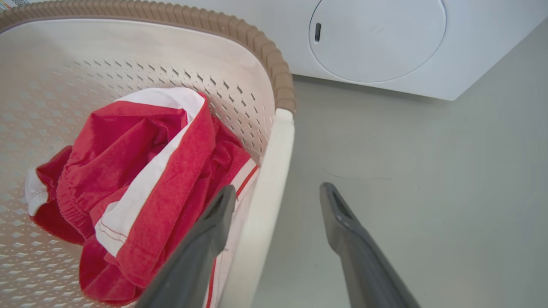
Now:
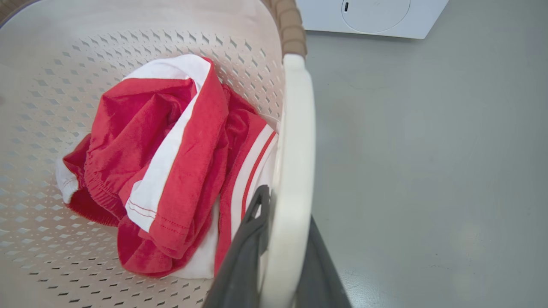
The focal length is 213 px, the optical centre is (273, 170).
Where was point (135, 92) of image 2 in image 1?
moved
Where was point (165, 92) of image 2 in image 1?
moved
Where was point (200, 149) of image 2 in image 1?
moved
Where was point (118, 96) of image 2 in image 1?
moved
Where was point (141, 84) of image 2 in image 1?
moved
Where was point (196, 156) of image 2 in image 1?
moved
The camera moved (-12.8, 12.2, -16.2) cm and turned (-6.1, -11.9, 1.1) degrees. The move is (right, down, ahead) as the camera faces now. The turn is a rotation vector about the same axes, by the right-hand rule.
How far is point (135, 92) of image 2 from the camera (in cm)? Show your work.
Match in image 1: it moved, so can't triangulate
Estimated depth ≈ 16.3 cm
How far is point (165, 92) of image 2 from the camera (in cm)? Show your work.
Match in image 1: it moved, so can't triangulate
Estimated depth ≈ 16.6 cm
